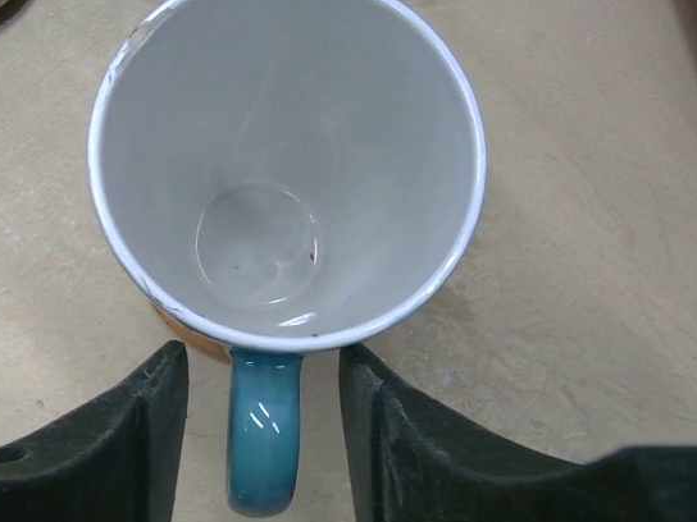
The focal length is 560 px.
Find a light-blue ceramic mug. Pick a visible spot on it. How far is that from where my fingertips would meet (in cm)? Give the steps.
Where the fingertips would meet: pixel (262, 351), depth ≈ 15.0 cm
Light-blue ceramic mug: pixel (286, 170), depth ≈ 18.6 cm
Ahead = object depth − fingertip depth = 18.6 − 15.0 = 3.6 cm
Right of the fingertips ≈ 0.7 cm
Down from the fingertips ≈ -5.7 cm
Total distance = √(ahead² + right² + down²) = √(3.6² + 0.7² + (-5.7)²) = 6.8 cm
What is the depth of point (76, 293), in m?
0.211
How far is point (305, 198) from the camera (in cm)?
19.6
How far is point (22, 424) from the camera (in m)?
0.202
